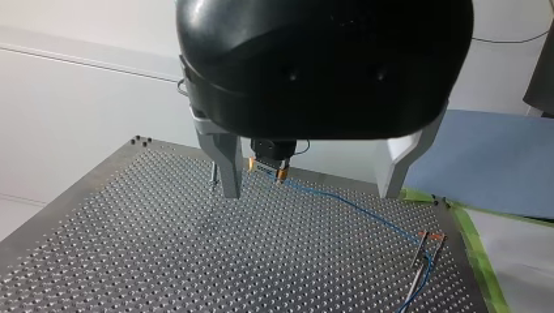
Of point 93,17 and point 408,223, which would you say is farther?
point 93,17

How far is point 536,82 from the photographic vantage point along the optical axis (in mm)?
1452

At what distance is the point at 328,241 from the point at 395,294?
156 millimetres

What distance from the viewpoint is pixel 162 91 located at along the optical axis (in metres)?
1.460

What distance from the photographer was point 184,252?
2.199ft

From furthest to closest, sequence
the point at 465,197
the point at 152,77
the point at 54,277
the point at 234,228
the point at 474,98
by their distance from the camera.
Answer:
the point at 474,98 > the point at 152,77 > the point at 465,197 > the point at 234,228 > the point at 54,277

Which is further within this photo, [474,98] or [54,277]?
[474,98]

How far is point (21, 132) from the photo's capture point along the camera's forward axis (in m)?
1.631

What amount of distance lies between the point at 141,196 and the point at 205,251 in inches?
8.18

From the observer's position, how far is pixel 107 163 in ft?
2.919

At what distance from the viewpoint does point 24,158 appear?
5.537 feet

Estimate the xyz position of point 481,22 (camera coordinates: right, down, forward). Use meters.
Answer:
(0.723, -0.530, 1.442)

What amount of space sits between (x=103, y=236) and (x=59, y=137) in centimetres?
114.4

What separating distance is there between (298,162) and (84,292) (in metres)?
1.090

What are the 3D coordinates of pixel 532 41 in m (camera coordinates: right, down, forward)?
(0.913, -0.466, 1.446)

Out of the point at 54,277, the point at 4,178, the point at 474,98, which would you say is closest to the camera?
the point at 54,277

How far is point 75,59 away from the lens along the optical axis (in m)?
1.465

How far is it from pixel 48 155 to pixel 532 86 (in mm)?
1924

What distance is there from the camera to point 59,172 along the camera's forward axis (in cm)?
169.4

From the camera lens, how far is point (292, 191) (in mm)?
918

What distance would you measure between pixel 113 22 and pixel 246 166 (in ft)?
3.335

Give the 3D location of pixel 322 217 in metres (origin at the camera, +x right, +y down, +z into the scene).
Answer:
(0.086, 0.102, 0.840)

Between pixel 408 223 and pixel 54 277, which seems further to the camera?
pixel 408 223
